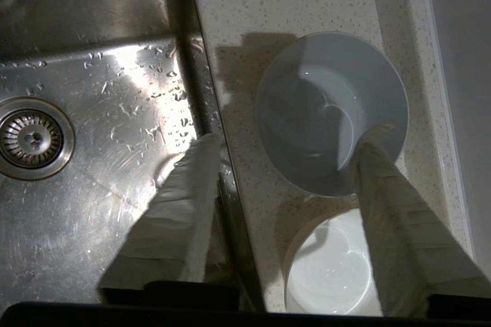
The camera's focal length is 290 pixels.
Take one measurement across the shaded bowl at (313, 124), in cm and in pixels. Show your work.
True size ≈ 12.4 cm
Endpoints: (269, 158), (392, 65)
Size in the image = sqrt((392 - 269)^2 + (158 - 65)^2) = 154 px
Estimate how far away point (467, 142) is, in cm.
26.9
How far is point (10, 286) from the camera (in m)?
0.408
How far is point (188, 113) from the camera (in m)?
0.451
